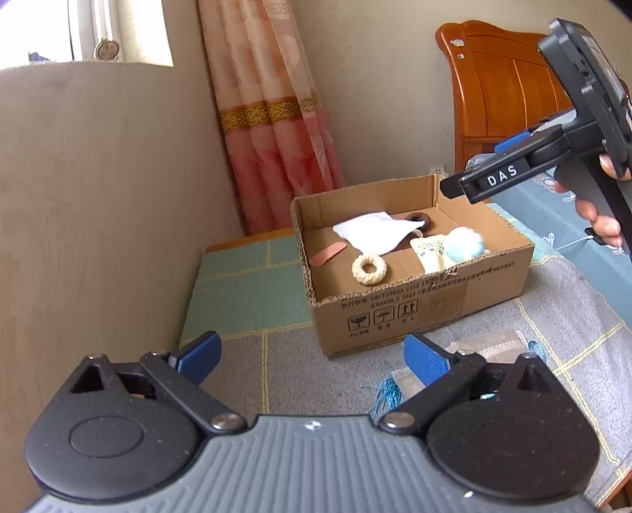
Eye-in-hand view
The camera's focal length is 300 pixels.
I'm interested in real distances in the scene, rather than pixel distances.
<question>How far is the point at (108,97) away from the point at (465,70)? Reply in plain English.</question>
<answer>The point at (108,97) and the point at (465,70) are 1237 millimeters apart.</answer>
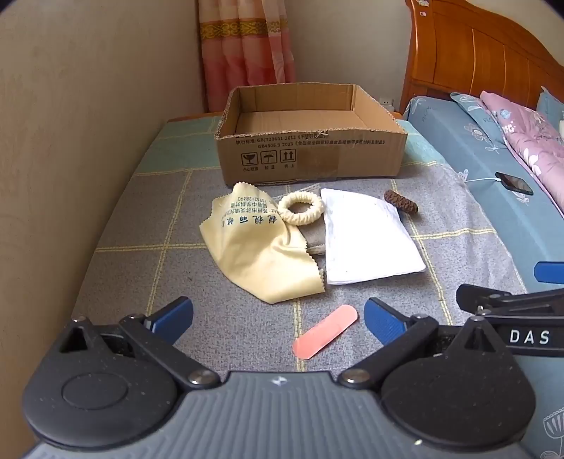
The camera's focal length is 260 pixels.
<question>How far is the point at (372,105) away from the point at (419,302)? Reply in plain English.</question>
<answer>The point at (372,105) and the point at (419,302) are 340 millimeters apart.</answer>
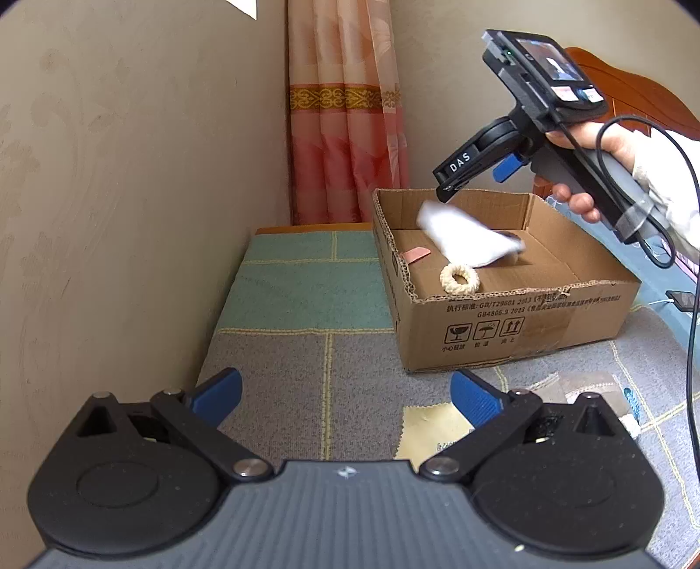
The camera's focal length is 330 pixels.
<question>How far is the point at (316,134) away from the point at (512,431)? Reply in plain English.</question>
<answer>The point at (316,134) and the point at (512,431) are 804 millimeters apart.</answer>
